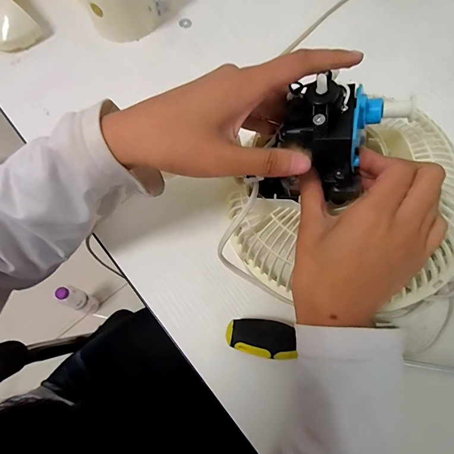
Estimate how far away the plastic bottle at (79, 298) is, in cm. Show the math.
Opposite edges: (55, 289), (98, 309)
Physical size: about 13.5 cm
Size in the image = sqrt((98 - 55)^2 + (309 - 289)^2) = 47 px
Focal length: about 330 px
Distance = focal length * physical size / size in the image = 330 * 13.5 / 47 = 94.8 cm
